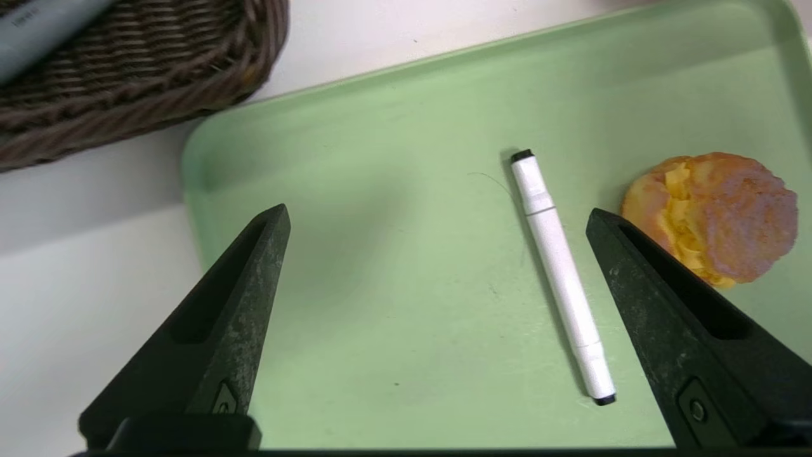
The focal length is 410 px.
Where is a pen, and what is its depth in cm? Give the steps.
Pixel: (561, 272)
Opposite edges: (520, 152), (606, 404)
Apparent span = sqrt((606 - 520)^2 + (404 - 152)^2) = 266 px
Physical span ≈ 15.3 cm
Distance from the camera = focal length * physical span / apparent span = 410 * 15.3 / 266 = 23.6 cm
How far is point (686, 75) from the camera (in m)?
0.26
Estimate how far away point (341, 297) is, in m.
0.25
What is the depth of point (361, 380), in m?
0.24
